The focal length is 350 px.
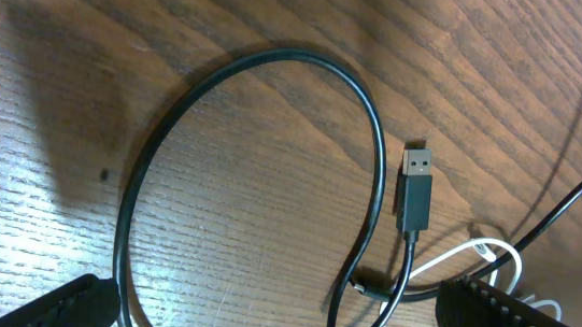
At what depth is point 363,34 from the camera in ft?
0.467

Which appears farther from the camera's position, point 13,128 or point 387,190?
point 387,190

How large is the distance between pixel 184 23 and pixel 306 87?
5.1 centimetres

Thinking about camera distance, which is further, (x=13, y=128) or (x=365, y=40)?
(x=365, y=40)

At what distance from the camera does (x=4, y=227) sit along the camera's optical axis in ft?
0.376

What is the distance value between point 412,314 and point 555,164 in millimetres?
126

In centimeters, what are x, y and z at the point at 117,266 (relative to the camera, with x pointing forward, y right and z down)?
(13.0, -6.6, 3.9)

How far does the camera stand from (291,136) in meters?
0.144

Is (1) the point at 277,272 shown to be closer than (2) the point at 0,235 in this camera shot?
No

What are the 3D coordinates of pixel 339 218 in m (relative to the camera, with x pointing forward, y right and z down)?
(0.167, 0.023, 0.026)

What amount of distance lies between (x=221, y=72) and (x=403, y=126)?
88 mm

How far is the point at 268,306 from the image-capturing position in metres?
0.167

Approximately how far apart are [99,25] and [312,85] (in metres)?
0.077

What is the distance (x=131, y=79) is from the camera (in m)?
0.116

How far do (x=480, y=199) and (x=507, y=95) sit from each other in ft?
0.191

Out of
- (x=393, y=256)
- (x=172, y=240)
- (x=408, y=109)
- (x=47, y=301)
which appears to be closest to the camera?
(x=47, y=301)

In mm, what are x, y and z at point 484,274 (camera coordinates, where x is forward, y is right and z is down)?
(217, 120, 69)

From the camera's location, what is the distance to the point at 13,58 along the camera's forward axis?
102 mm

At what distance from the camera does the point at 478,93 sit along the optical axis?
6.87 inches

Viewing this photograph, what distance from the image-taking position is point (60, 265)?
0.125m

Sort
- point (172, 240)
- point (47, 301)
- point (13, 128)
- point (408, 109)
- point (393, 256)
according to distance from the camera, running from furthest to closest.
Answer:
point (393, 256), point (408, 109), point (172, 240), point (13, 128), point (47, 301)

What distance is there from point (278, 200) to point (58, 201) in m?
0.083

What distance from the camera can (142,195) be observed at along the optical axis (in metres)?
0.129
